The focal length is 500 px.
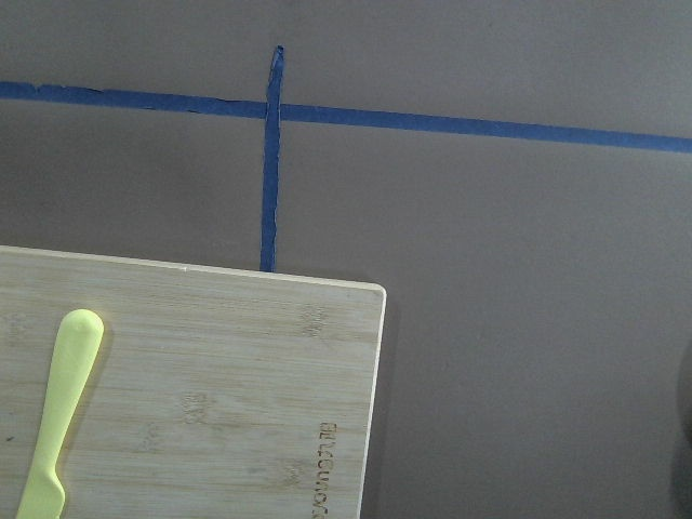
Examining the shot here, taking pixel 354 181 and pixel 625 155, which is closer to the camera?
pixel 354 181

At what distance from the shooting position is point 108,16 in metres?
0.29

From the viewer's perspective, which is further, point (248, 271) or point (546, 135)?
point (546, 135)

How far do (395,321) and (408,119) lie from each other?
5.02 inches

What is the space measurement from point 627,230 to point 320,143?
8.45 inches

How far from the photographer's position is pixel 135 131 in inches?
11.52

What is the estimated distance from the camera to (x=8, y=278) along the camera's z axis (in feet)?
0.90

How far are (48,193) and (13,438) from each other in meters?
0.14

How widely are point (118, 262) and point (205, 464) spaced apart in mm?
128

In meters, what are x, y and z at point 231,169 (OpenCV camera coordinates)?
(-0.069, -0.056, 0.301)

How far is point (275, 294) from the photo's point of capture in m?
0.29

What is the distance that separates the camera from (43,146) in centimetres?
28.7

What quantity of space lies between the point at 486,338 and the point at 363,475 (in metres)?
0.12

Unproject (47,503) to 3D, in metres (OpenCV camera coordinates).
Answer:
(-0.170, 0.137, 0.283)

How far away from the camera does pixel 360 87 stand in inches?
12.15

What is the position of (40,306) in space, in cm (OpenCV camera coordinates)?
(-16.9, 2.4, 27.7)

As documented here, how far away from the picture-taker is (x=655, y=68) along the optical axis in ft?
1.10

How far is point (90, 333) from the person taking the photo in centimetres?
27.5

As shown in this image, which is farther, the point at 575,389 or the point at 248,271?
the point at 575,389

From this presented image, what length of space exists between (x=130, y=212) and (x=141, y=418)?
4.71 inches

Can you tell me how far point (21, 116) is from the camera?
28.4 cm
